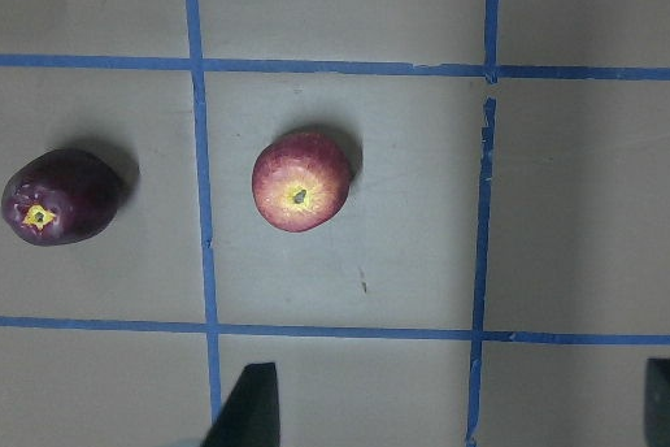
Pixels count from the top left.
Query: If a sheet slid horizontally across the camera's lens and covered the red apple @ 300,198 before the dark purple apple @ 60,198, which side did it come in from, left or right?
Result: Right
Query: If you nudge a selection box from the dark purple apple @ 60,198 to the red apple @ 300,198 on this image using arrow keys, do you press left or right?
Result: Right
